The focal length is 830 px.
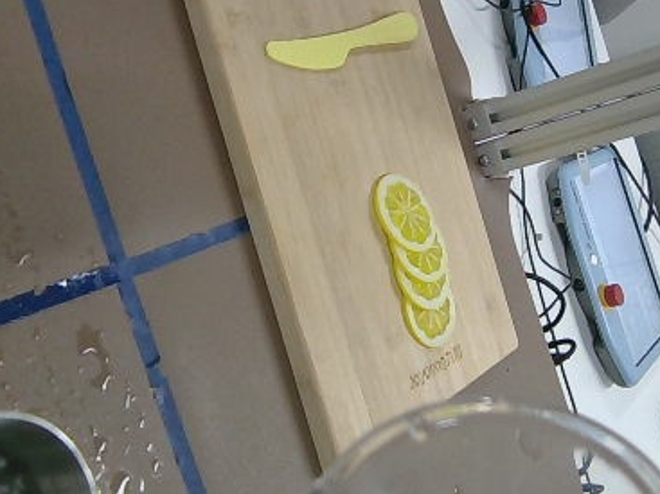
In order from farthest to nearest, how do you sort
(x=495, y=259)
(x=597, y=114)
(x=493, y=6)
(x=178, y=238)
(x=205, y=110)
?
(x=493, y=6) > (x=495, y=259) > (x=597, y=114) > (x=205, y=110) > (x=178, y=238)

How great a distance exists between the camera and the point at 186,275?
459 millimetres

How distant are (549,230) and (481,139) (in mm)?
360

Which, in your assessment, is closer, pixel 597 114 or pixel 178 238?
pixel 178 238

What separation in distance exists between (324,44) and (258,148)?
10.5 cm

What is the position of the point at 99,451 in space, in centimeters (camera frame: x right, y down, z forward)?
(-10.5, 9.4, 40.3)

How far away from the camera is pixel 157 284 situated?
444mm

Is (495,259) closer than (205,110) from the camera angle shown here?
No

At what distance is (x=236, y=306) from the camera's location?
48.1 cm

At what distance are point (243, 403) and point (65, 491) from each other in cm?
28.5

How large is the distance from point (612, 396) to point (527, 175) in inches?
12.24

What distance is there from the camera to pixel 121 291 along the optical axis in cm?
42.7

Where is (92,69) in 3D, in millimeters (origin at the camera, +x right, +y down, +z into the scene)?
(-122, -93, 439)

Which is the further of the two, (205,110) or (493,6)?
(493,6)

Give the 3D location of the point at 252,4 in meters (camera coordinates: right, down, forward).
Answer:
(-0.048, -0.150, 0.512)

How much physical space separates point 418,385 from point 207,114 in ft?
0.745

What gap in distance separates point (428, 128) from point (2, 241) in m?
0.344

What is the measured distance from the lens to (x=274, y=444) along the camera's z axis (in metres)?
0.483

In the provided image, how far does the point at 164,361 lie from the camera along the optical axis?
0.439 meters

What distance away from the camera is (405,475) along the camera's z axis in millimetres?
244

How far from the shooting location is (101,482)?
401 mm

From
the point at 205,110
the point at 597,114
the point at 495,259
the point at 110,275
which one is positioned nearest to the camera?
the point at 110,275

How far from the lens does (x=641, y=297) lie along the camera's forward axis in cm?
113.1
